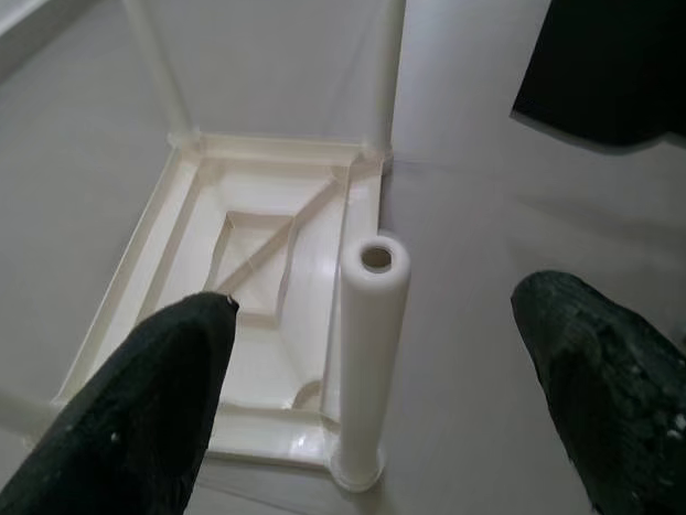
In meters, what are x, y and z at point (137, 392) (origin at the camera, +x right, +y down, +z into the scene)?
(-0.030, 0.019, 0.065)

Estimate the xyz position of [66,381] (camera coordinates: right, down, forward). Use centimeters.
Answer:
(-33.0, 14.8, 53.6)

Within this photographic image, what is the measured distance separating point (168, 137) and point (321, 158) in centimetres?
28.7

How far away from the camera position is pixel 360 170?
73.3 cm

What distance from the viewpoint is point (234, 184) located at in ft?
2.38

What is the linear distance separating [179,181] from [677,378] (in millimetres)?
754

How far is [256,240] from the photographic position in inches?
25.77

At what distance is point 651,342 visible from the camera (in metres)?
0.07

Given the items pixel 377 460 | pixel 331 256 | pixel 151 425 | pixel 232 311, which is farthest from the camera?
pixel 331 256

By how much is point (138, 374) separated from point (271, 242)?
0.59 m

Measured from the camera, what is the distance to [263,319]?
58.1 centimetres

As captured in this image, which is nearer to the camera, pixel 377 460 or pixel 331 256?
pixel 377 460

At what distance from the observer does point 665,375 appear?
0.203 feet

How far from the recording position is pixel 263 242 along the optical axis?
0.65 metres

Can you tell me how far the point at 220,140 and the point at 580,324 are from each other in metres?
0.77

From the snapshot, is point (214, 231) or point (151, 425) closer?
point (151, 425)

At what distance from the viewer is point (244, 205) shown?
69.6 cm

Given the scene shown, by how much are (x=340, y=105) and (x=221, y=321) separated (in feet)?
2.68

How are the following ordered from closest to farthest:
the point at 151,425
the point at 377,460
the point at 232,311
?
the point at 151,425, the point at 232,311, the point at 377,460

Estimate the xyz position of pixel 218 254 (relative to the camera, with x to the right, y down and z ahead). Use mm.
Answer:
(-178, -5, 641)

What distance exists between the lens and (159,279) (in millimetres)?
618

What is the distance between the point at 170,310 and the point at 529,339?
7.4 cm
